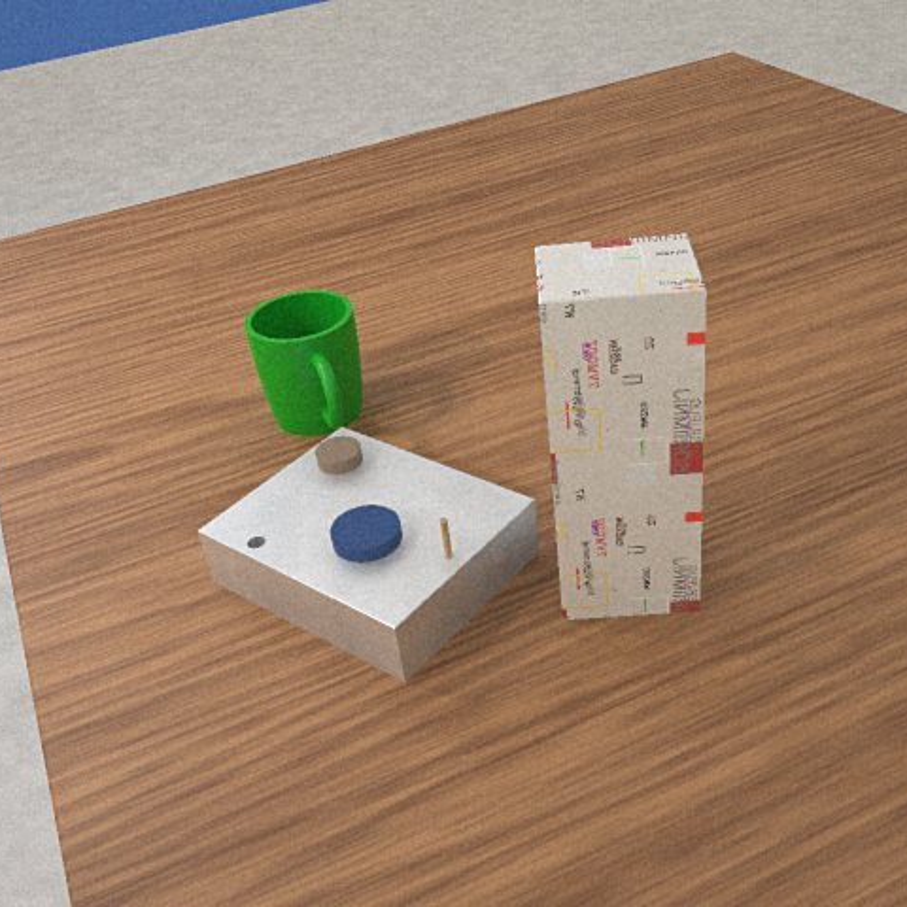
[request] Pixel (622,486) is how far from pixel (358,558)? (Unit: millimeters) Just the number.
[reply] 157
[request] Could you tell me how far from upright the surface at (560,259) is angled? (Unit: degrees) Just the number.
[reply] 90
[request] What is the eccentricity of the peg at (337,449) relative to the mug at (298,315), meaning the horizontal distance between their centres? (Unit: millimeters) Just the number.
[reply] 133
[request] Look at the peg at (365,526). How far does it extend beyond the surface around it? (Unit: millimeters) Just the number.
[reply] 10
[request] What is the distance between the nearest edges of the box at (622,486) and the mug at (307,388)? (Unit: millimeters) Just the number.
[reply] 181
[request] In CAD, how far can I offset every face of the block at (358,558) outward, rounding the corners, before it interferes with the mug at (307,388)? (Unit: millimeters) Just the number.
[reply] 18
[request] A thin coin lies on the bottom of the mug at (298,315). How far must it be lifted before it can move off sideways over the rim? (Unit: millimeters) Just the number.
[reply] 80
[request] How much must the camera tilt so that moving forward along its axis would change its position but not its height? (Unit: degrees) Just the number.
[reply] 35
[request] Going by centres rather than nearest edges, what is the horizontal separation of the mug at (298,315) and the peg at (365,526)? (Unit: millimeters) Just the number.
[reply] 218
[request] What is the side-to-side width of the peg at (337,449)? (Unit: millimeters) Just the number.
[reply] 29
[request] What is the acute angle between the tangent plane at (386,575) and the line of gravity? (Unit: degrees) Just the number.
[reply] 90
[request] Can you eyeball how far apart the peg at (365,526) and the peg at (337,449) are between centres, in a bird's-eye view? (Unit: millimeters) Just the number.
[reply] 85
